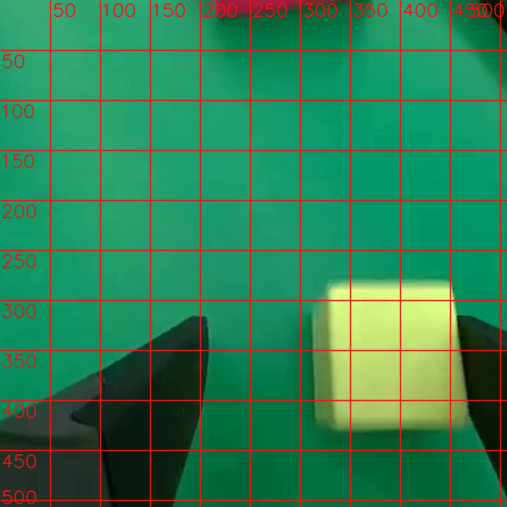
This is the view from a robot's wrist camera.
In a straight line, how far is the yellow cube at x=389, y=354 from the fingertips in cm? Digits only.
1.6
